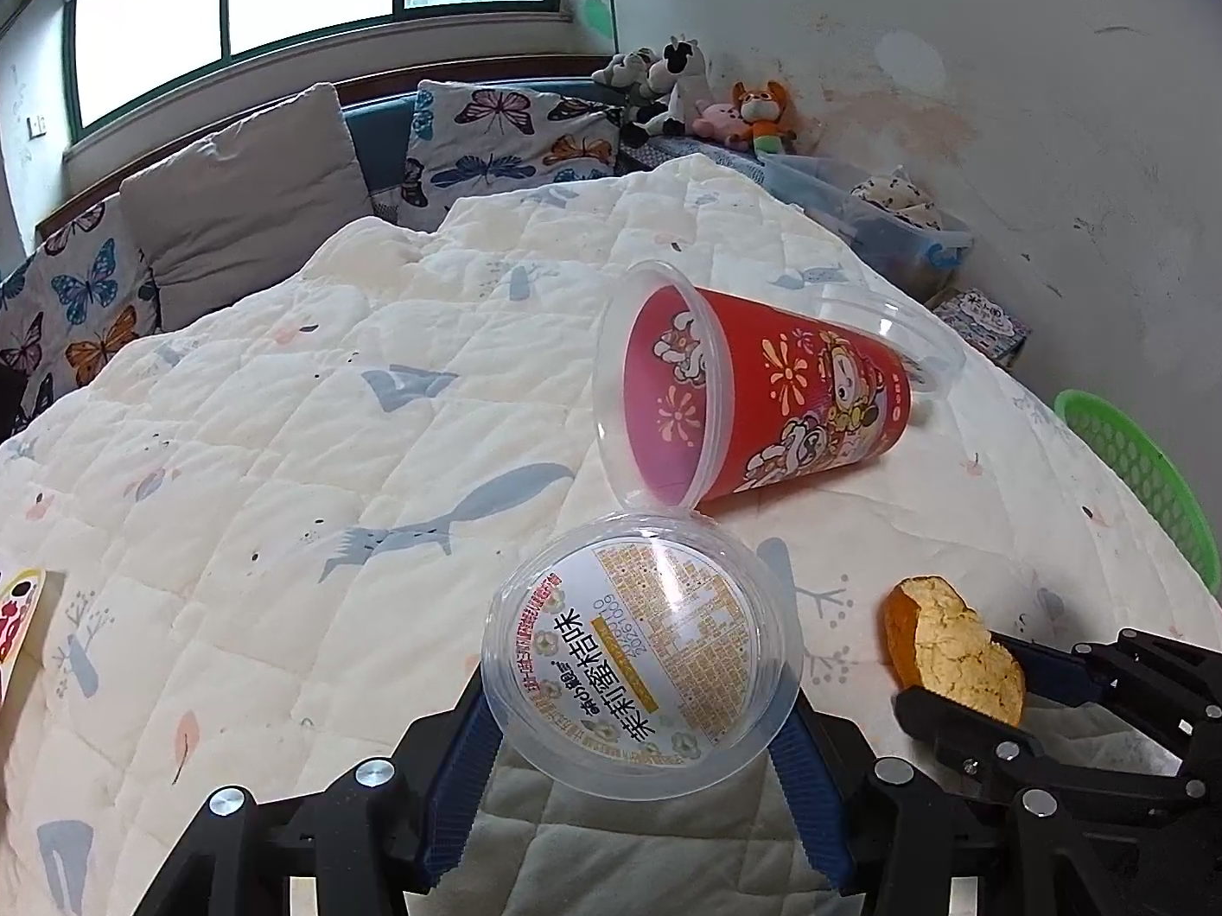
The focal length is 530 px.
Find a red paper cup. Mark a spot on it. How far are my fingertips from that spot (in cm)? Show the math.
Where the fingertips would meet: pixel (627, 675), depth ~ 13.1 cm
Red paper cup: pixel (719, 394), depth ~ 14.3 cm
Ahead = object depth - fingertip depth = 14.3 - 13.1 = 1.2 cm
Right of the fingertips ~ 2.6 cm
Down from the fingertips ~ -7.4 cm
Straight-line distance = sqrt(ahead**2 + right**2 + down**2) = sqrt(1.2**2 + 2.6**2 + (-7.4)**2) = 7.9 cm
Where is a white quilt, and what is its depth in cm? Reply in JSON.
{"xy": [225, 628], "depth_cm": 15.4}
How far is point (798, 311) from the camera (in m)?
0.31
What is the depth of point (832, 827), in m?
0.07
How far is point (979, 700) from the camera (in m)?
0.14
